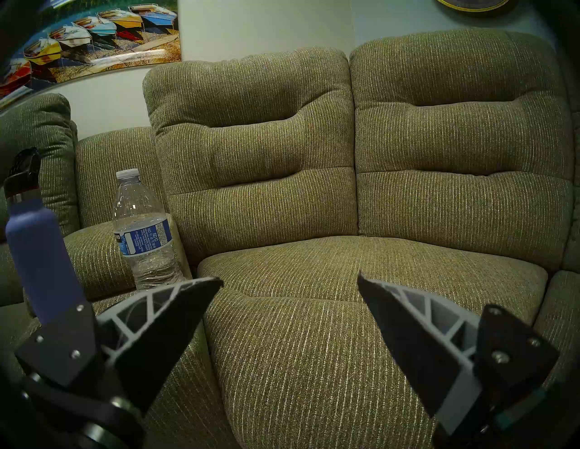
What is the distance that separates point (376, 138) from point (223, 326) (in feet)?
2.062

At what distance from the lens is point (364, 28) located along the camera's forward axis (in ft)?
4.102

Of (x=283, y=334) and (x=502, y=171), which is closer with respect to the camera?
(x=283, y=334)

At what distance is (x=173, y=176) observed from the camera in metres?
0.672

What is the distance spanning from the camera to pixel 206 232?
2.212 feet

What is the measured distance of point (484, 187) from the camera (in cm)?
47.1

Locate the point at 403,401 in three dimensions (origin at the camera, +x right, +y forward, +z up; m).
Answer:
(0.133, 0.210, -0.207)

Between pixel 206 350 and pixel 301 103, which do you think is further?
pixel 301 103

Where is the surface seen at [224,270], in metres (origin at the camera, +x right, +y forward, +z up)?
(-0.151, 0.529, -0.122)

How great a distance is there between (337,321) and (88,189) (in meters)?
0.835

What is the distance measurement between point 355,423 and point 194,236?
620 millimetres

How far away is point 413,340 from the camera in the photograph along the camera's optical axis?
0.235 ft

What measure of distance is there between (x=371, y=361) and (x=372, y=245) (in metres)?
0.367

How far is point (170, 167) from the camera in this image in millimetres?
671

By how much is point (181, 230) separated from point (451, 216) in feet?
2.501

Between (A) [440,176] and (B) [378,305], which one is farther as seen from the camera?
(A) [440,176]

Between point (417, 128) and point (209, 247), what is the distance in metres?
0.705

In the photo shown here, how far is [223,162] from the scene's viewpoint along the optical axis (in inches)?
26.70

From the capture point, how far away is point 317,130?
0.665m

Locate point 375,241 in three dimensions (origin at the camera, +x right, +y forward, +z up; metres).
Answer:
(0.250, 0.612, -0.059)

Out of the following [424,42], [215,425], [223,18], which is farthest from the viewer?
[223,18]

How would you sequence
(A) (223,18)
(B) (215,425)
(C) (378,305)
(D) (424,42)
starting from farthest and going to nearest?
(A) (223,18), (D) (424,42), (B) (215,425), (C) (378,305)

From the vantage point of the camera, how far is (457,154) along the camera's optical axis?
0.519 m
